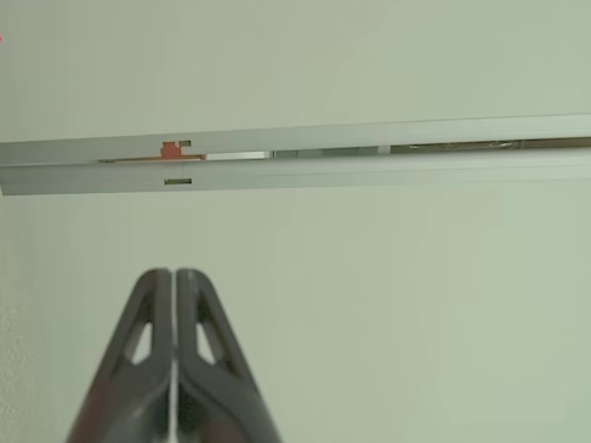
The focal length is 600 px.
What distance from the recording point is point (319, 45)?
0.69 metres

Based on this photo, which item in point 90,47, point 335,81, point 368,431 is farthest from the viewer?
point 368,431

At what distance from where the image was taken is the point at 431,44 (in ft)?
2.34

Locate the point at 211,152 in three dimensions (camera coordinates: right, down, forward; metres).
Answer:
(-0.102, -0.086, 0.730)

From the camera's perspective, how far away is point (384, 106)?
2.422 ft

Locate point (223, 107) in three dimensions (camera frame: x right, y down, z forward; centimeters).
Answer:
(-8.5, -13.6, 70.6)

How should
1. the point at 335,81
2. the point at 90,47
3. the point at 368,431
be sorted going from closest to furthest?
1. the point at 90,47
2. the point at 335,81
3. the point at 368,431

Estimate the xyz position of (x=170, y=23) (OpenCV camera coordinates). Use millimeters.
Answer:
(-137, -220, 652)

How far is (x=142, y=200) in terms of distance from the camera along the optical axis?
2.442 ft

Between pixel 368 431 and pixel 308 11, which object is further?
pixel 368 431

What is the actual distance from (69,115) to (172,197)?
0.540ft

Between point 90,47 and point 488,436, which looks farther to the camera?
point 488,436

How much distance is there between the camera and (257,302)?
33.31 inches

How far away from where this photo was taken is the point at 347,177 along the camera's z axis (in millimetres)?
776

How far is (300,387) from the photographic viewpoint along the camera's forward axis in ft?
3.06

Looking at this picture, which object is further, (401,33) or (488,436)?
(488,436)

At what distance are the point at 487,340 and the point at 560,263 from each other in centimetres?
14.6

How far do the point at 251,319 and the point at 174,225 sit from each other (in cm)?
18.8

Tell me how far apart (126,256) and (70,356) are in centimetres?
20.3

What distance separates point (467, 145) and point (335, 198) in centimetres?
16.4

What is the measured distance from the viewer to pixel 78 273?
0.78 m

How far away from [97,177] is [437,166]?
1.380ft

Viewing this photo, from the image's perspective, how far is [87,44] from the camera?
64.5cm
